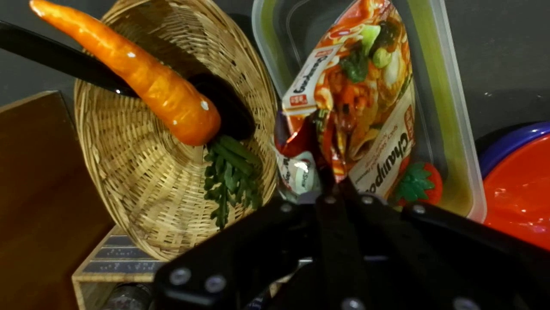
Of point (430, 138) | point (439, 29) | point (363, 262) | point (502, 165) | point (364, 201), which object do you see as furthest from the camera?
point (430, 138)

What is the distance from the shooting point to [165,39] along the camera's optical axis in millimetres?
256

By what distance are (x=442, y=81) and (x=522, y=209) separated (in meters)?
0.167

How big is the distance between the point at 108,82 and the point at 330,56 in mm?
177

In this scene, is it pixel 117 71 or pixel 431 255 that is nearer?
pixel 431 255

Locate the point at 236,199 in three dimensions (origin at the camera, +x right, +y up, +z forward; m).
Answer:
(-0.033, -0.037, 0.267)

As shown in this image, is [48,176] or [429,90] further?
[48,176]

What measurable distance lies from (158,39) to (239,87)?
0.076 m

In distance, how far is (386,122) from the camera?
0.178 metres

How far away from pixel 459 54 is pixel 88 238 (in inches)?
15.70

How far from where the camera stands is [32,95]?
1.059 ft

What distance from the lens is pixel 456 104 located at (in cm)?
22.5

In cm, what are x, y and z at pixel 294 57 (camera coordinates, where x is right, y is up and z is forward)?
(1.7, 8.5, 27.5)

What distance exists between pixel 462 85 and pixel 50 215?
1.280 feet

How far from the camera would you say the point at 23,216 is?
0.882 ft

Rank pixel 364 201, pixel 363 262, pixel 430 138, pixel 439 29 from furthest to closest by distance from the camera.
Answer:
pixel 430 138 > pixel 439 29 > pixel 364 201 > pixel 363 262

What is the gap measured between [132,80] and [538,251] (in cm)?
23.4

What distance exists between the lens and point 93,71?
0.236 m

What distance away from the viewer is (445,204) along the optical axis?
0.923 feet

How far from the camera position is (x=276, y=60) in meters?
0.230

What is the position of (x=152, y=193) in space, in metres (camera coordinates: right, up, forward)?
(-0.124, -0.039, 0.319)

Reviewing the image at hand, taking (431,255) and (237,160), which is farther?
(237,160)

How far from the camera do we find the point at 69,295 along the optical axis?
305 millimetres
